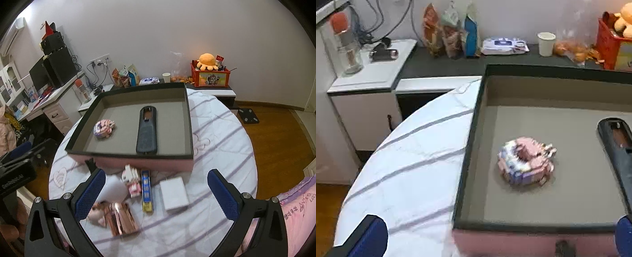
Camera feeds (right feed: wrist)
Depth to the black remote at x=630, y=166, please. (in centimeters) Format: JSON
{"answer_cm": 27.0}
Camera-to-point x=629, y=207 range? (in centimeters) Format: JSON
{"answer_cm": 24.0}
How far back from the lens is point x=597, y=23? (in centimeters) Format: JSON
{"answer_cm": 109.4}
